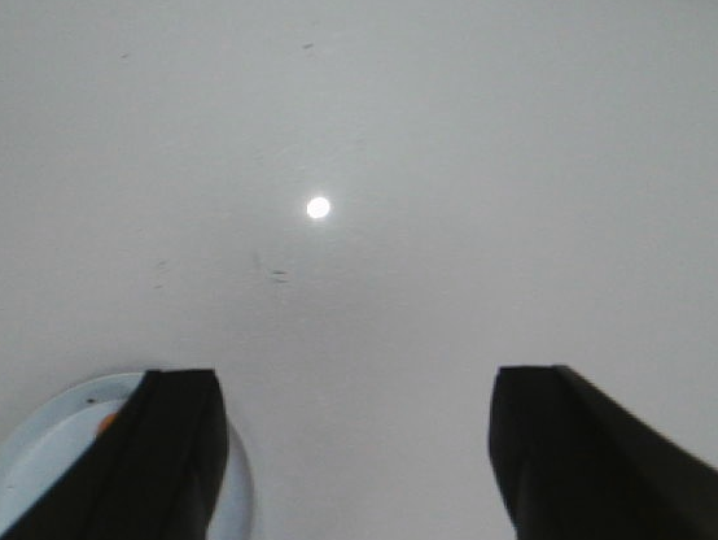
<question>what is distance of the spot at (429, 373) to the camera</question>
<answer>Approximately 18.1 in</answer>
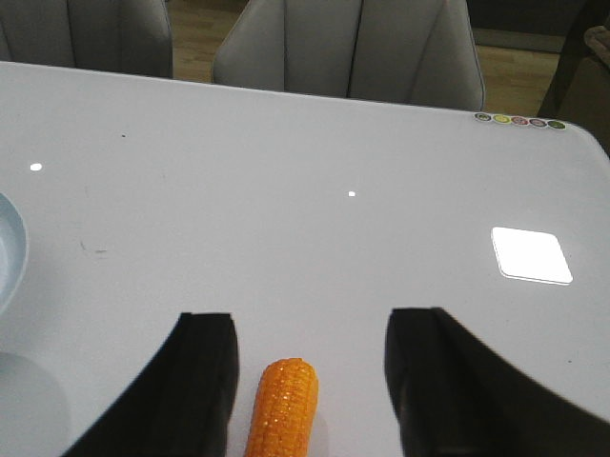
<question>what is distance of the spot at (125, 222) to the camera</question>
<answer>Approximately 20.0 in</answer>
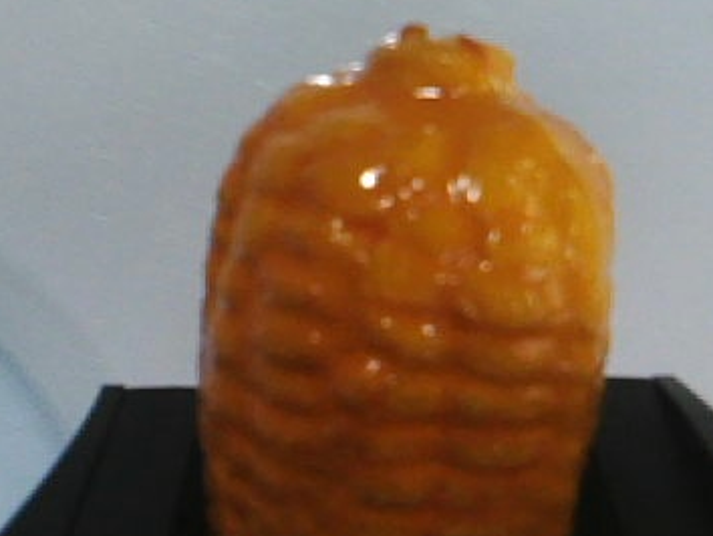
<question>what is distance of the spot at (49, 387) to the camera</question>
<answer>Approximately 9.9 in</answer>
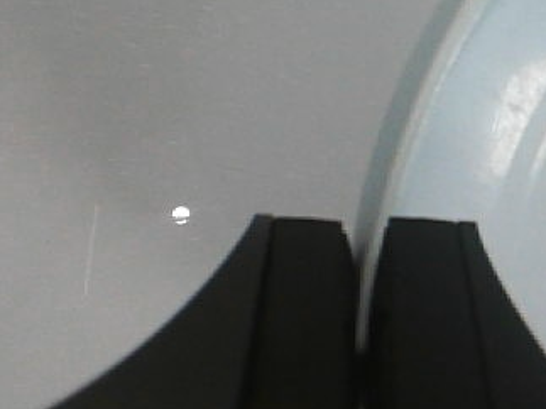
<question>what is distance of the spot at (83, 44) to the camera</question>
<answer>Approximately 9.0 in</answer>
